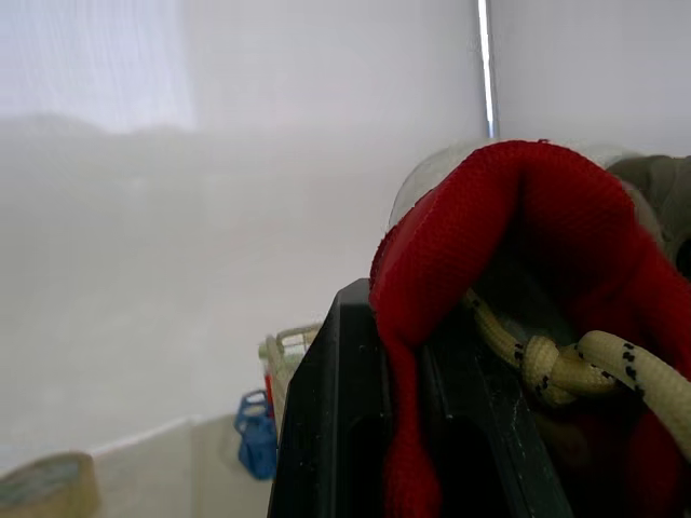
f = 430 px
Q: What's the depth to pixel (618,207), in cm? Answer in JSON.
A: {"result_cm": 6.0}
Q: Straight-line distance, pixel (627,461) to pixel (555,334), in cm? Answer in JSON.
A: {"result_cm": 2.1}
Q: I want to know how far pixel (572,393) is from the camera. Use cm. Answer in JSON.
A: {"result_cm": 6.3}
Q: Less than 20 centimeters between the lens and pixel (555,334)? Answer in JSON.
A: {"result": true}
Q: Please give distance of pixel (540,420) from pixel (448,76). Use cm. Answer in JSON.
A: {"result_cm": 83.1}
